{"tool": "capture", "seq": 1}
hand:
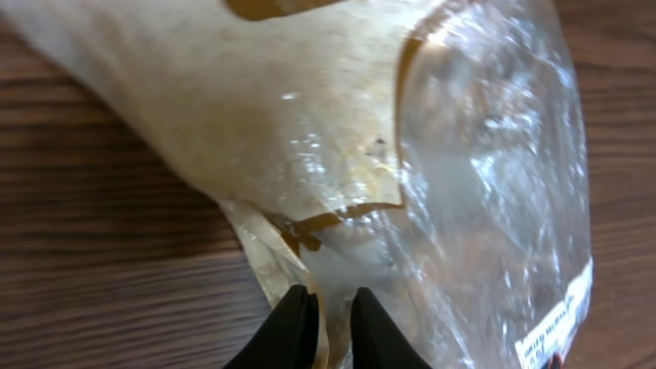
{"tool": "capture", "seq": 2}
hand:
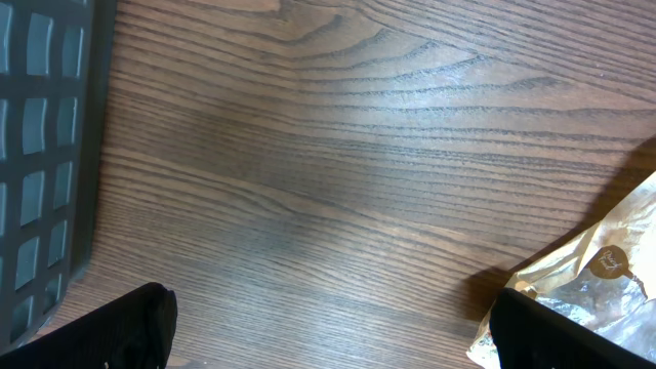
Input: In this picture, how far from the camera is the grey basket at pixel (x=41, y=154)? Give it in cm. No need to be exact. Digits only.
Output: 16
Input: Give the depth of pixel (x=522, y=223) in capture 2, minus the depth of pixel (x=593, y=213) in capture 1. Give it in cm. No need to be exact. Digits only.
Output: 9
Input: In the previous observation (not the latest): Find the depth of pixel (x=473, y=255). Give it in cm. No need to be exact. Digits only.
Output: 13
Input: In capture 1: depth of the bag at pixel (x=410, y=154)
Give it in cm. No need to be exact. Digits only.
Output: 12
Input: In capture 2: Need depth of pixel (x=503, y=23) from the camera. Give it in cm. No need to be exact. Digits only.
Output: 21
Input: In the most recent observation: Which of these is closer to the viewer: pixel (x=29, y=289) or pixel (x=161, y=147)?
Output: pixel (x=29, y=289)
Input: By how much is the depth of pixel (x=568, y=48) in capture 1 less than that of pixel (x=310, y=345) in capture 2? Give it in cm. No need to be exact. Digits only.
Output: 14
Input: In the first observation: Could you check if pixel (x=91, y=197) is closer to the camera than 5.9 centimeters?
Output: nope
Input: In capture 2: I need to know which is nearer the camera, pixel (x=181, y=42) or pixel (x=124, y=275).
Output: pixel (x=181, y=42)
